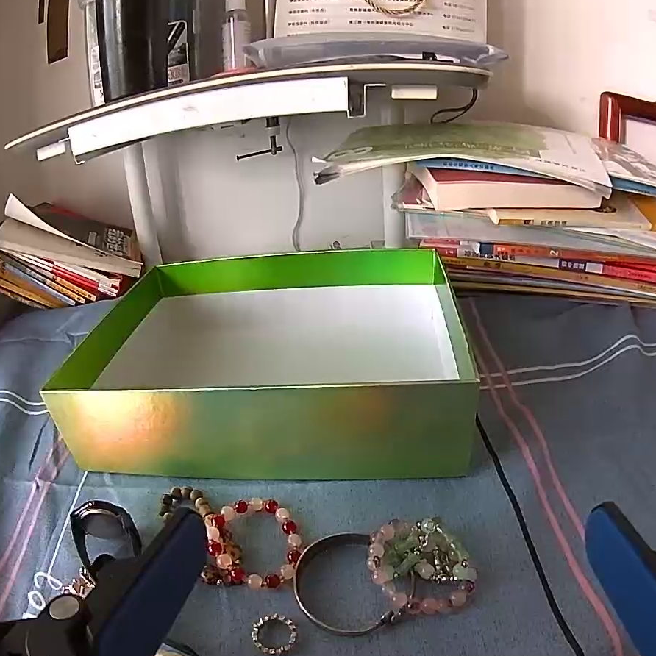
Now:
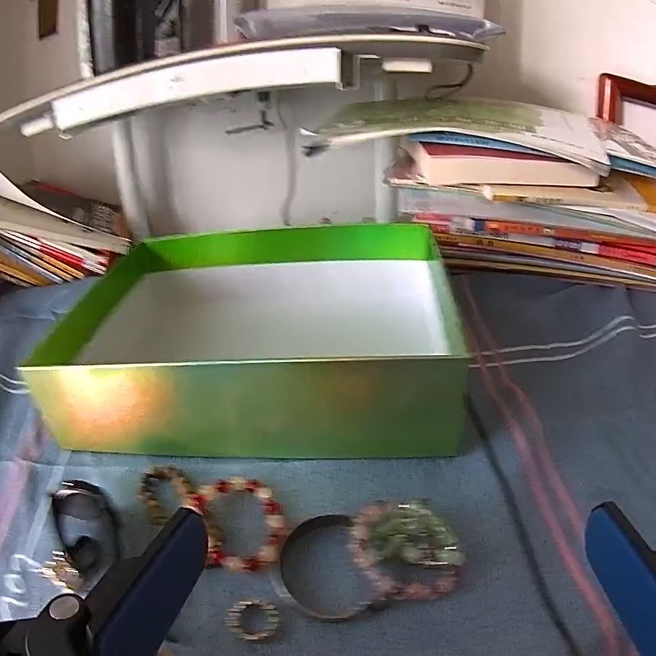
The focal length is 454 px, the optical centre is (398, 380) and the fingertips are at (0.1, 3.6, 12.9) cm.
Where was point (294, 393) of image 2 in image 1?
[309, 416]
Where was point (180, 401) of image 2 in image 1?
[197, 425]
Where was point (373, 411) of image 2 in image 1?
[386, 434]
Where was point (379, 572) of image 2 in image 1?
[394, 588]
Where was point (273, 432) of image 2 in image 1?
[289, 454]
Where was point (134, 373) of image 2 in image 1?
[152, 398]
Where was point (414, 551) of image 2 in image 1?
[427, 568]
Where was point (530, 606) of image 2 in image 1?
[540, 619]
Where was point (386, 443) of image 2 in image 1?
[399, 465]
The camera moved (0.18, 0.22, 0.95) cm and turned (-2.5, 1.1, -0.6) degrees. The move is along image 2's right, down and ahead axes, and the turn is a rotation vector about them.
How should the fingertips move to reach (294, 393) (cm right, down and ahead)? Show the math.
Same point in image 1: (309, 416)
Lens distortion: small
With the camera's turn undone = (309, 416) rotated by (2.5, -1.1, 0.6) degrees = (300, 395)
Shift in x = 300 − 294 = 6 px, too small to triangulate
Estimated depth ≈ 22.9 cm
Right of the camera = (x − centre x) × depth ÷ focal length = (294 − 398) × 22.9 ÷ 454 = -5.2 cm
Down from the camera = (y − centre y) × depth ÷ focal length = (393 − 380) × 22.9 ÷ 454 = 0.7 cm
From the fingertips = (right, down, depth) − fingertips = (-5.2, 0.7, 22.9) − (0.1, 3.6, 12.9) = (-5.3, -2.9, 10.0) cm
Between the fingers? no
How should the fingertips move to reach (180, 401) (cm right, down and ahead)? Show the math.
Same point in image 1: (197, 425)
Lens distortion: too large to triangulate
Estimated depth ≈ 22.9 cm
Right of the camera ≈ -12.0 cm
Down from the camera ≈ 1.2 cm
From the fingertips = (right, down, depth) − fingertips = (-12.0, 1.2, 22.9) − (0.1, 3.6, 12.9) = (-12.1, -2.4, 10.0) cm
Between the fingers? no
